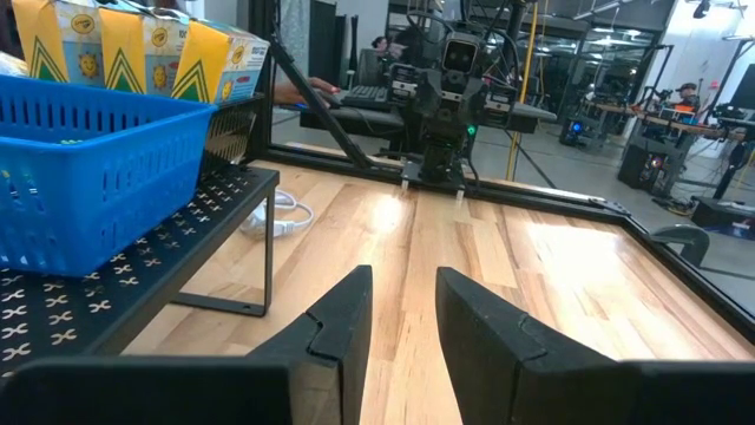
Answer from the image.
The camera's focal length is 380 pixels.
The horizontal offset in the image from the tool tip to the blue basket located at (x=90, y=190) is 110 mm left.
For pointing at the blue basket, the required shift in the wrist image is up.
